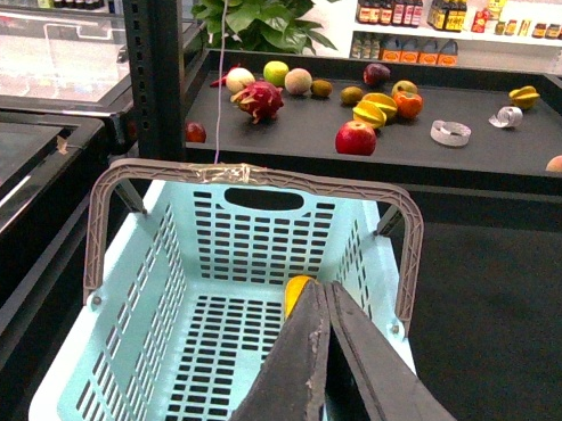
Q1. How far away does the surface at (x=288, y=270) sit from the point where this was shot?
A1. That's 686 mm.

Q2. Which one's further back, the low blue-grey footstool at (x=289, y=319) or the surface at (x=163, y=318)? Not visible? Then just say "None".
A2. None

